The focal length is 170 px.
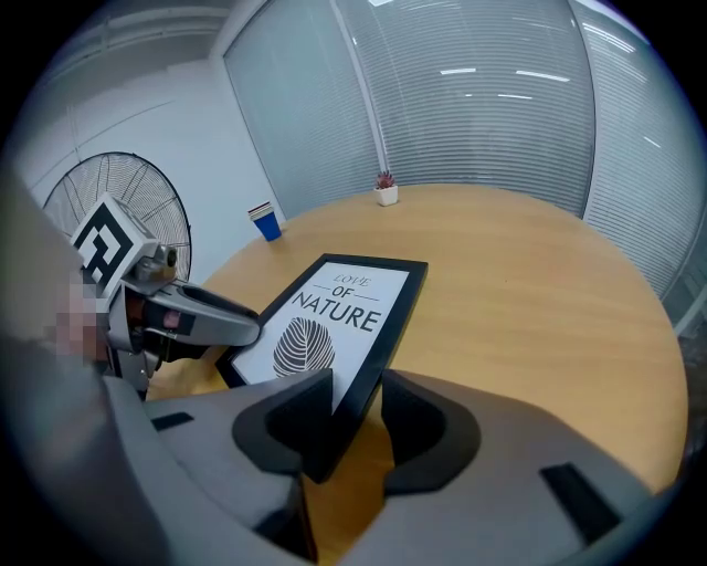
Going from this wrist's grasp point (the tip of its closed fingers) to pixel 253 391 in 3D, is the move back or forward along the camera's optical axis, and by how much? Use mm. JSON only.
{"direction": "back", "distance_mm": 43}

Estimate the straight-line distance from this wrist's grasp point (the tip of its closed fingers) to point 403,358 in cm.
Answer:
4.2

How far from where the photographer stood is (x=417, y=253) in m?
0.213

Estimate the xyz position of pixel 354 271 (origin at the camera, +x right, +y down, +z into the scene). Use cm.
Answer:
(-0.3, -1.7, 20.1)

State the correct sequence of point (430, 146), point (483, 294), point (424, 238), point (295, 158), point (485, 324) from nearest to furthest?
point (485, 324) → point (483, 294) → point (424, 238) → point (430, 146) → point (295, 158)

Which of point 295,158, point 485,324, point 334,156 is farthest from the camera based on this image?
point 295,158

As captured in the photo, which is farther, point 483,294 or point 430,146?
point 430,146

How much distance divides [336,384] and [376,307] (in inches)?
2.86

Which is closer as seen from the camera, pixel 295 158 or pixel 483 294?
pixel 483 294

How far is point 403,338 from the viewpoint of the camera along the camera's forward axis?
127 mm

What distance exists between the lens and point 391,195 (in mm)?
400

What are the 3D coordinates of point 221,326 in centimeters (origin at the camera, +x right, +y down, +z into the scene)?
(-11.7, 3.6, 12.0)

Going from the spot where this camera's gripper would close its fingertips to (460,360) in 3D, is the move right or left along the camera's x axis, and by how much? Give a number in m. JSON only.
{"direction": "right", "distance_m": 0.080}

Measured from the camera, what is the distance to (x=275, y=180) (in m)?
1.242

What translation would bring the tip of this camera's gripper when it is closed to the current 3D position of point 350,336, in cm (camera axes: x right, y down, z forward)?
(0.2, -1.1, 2.7)

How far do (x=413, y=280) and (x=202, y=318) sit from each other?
0.636ft

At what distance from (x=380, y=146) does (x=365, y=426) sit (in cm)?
106.7

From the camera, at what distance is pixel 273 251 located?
36.8 centimetres

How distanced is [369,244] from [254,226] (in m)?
1.512

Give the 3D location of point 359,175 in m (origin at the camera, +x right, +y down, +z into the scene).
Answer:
(0.020, -0.680, 0.920)

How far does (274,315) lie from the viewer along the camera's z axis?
17.7 centimetres

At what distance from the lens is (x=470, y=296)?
14.0 centimetres

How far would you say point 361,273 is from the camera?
193 mm

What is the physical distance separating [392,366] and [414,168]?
980 mm

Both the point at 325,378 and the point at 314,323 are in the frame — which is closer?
the point at 325,378

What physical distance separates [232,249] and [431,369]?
1673 millimetres

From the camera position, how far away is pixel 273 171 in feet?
3.892
